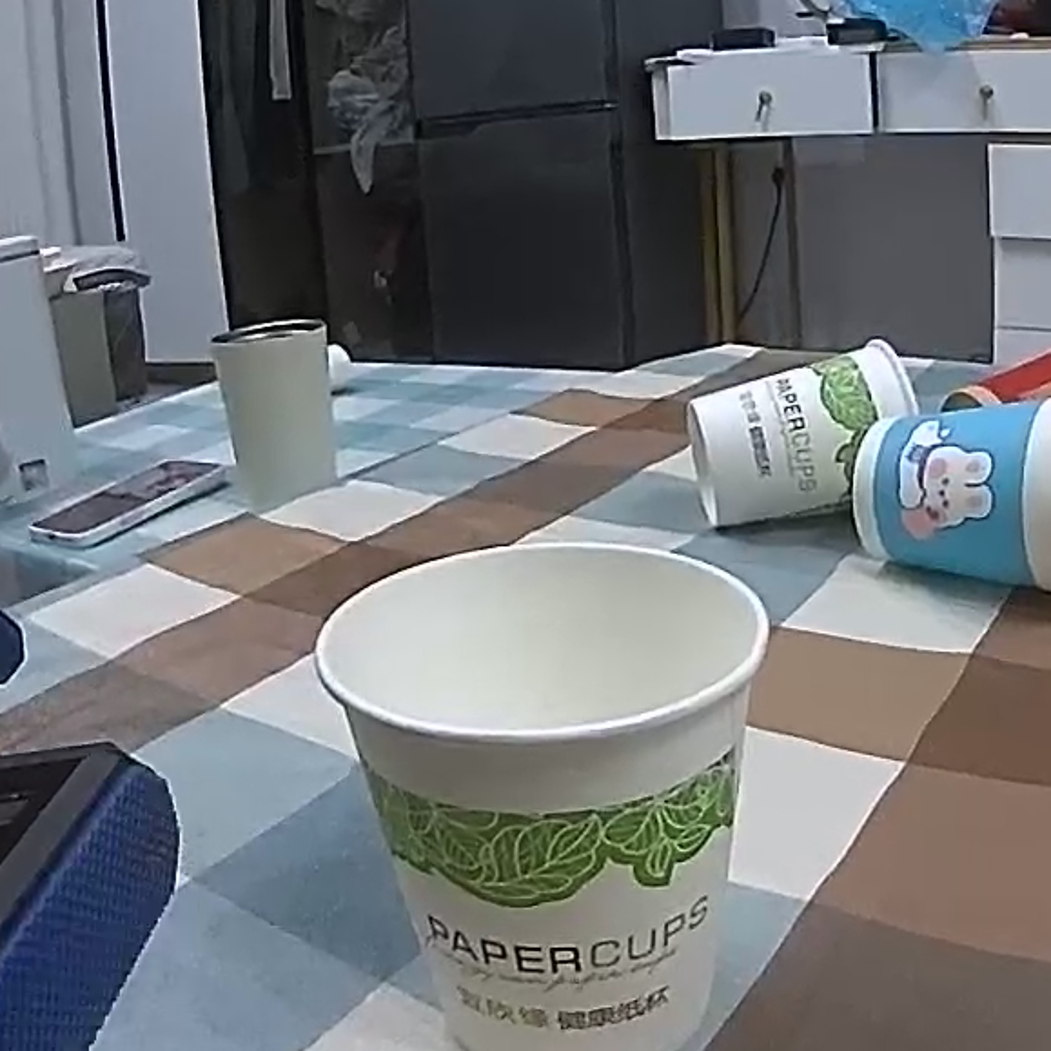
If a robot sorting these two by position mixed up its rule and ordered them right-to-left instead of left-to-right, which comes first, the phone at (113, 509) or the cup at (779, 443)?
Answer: The cup.
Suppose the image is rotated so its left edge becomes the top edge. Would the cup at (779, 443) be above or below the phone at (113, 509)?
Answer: Below.
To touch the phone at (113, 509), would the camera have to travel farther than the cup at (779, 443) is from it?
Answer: Yes.
